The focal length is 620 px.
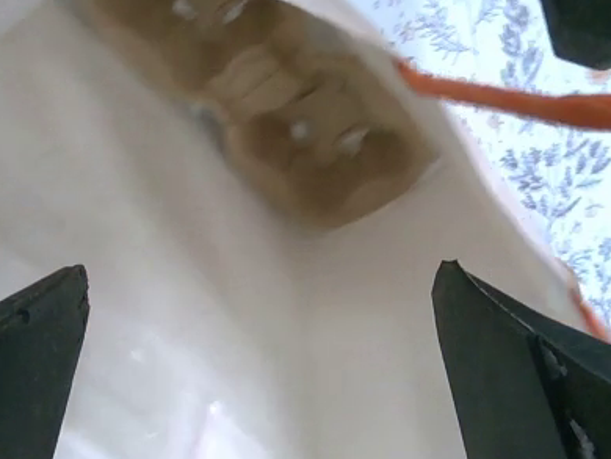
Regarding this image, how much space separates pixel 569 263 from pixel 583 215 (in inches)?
1.69

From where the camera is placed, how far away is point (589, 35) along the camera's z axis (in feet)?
0.40

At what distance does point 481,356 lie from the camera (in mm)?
121

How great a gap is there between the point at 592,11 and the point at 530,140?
1.278 feet

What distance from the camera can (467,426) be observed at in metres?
0.13

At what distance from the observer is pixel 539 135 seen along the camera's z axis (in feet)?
1.60

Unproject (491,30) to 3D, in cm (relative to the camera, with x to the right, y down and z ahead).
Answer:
(13.4, -14.5, 44.8)

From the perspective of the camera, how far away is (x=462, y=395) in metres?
0.13

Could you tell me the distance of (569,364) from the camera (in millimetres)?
91

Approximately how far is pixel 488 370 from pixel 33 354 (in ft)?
0.28

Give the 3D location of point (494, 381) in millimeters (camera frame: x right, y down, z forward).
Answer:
(34, 27, 114)

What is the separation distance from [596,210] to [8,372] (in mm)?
518

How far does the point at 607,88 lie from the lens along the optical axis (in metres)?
0.50

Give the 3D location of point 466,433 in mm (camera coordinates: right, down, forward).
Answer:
(33, 42, 131)

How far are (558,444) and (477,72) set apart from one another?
40.2 centimetres

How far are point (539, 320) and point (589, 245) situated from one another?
470 millimetres

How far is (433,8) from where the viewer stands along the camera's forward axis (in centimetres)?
42.9

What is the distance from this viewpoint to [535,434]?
9.8cm
